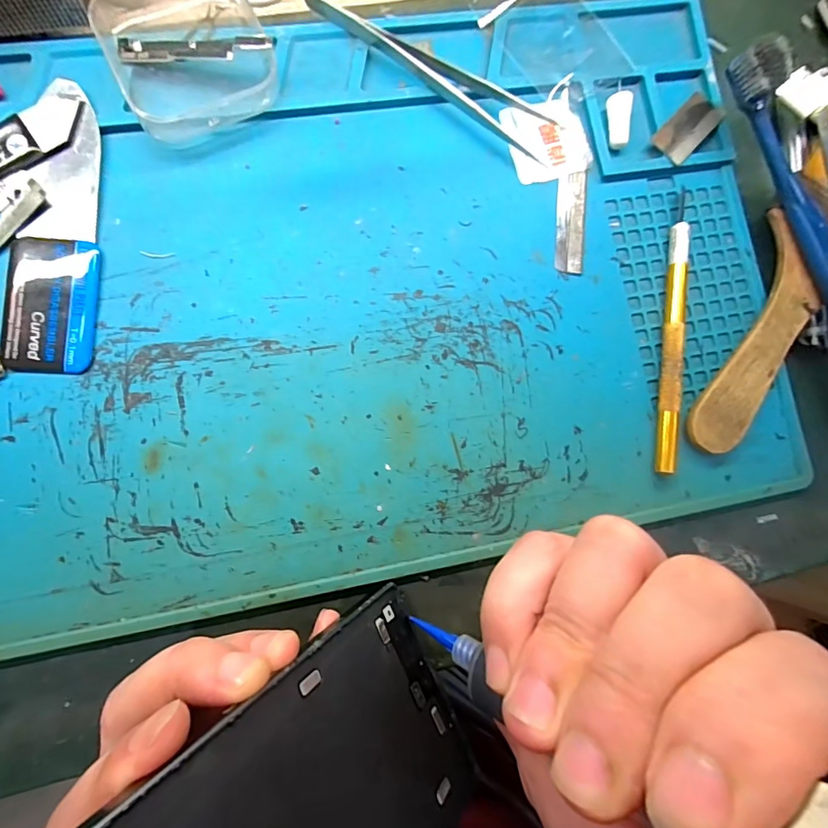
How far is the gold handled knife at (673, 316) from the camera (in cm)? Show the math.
Edge pixels: (682, 192), (664, 476)
Actual size across the line of sight ≈ 13.0 cm
Apparent size = √((682 - 664)² + (476 - 192)²) = 285 px
Focal length ≈ 440 px
Depth = focal length · actual size / apparent size = 440 · 13.0 / 285 = 20.1 cm
